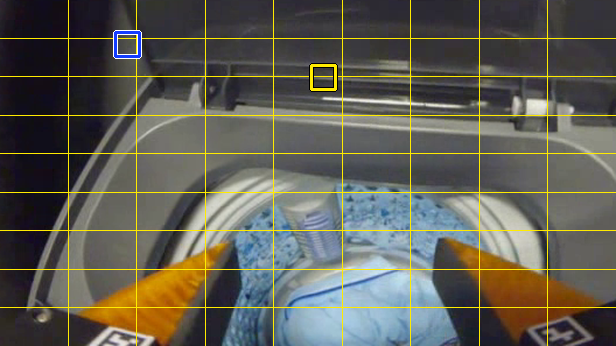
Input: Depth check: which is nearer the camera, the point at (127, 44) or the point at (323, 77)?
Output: the point at (323, 77)
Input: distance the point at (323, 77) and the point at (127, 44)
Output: 23.6 cm
